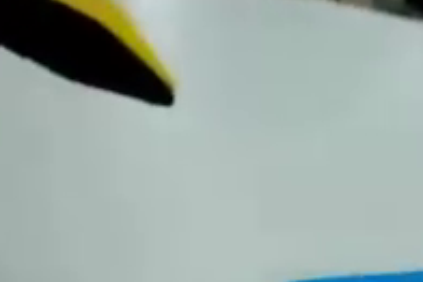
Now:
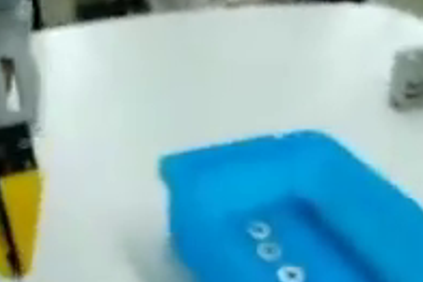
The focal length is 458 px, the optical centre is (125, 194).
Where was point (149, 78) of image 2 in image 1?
[256, 81]
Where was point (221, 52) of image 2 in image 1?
[342, 65]
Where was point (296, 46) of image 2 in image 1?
out of view
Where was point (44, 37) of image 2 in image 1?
out of view
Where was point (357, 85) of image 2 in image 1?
out of view
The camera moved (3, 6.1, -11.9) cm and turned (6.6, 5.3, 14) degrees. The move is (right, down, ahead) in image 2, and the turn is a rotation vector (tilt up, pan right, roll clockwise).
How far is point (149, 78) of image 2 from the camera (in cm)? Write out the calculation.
Match in image 1: (256, 81)
Lens distortion: too large to triangulate
Estimated depth ≈ 54.3 cm
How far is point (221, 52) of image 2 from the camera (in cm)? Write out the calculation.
Match in image 1: (342, 65)
Lens distortion: too large to triangulate
Estimated depth ≈ 62.5 cm
